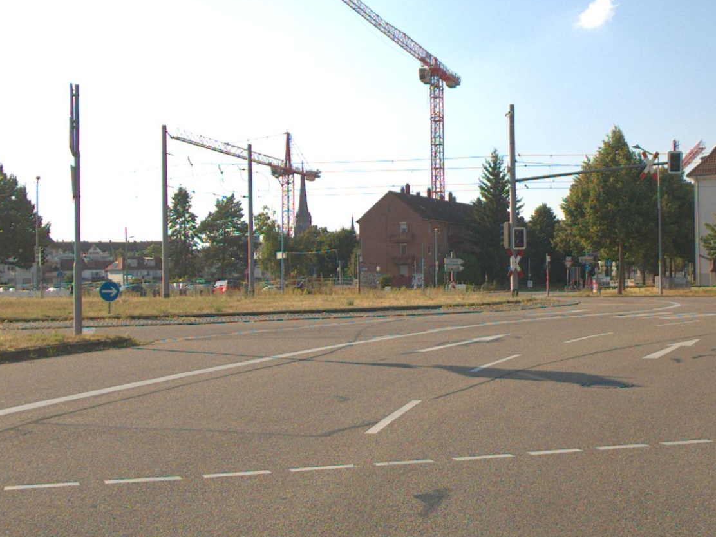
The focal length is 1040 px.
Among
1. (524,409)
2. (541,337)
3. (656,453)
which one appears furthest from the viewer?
(541,337)

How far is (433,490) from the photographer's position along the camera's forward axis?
747 cm

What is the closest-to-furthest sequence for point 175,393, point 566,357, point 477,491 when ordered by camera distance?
point 477,491, point 175,393, point 566,357

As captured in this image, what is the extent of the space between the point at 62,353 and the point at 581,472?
13.4m

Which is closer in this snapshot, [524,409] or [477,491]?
[477,491]

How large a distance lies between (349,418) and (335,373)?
15.8ft

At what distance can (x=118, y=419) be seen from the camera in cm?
1121

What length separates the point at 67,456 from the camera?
893cm

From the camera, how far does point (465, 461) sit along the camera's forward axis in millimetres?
8520

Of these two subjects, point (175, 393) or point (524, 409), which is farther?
point (175, 393)

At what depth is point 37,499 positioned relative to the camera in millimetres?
7153

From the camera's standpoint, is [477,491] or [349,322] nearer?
[477,491]

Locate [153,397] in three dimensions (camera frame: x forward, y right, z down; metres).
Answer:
(13.14, -2.55, 1.54)

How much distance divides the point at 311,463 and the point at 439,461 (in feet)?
3.43

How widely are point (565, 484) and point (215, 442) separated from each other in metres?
3.47

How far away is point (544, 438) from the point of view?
9.68m

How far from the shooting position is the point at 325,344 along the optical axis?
21848 millimetres

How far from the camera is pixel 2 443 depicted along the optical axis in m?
9.73

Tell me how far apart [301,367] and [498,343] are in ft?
18.1

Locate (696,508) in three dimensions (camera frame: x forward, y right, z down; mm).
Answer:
(6814, 2257, 1527)

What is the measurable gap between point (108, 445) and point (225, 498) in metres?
2.50

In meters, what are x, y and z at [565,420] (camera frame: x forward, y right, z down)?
(10.76, 2.16, 1.51)

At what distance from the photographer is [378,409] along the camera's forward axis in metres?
11.7
